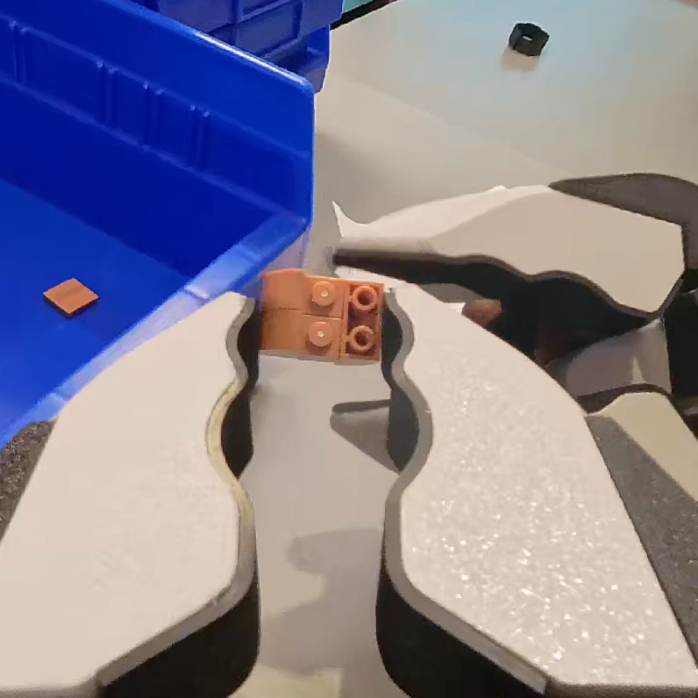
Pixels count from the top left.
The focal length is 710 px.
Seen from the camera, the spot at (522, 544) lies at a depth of 7.7 cm.
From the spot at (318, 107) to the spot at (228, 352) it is 47.8 cm.
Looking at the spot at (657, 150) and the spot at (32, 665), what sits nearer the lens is the spot at (32, 665).
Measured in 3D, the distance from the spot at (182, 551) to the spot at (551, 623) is 3.8 cm.
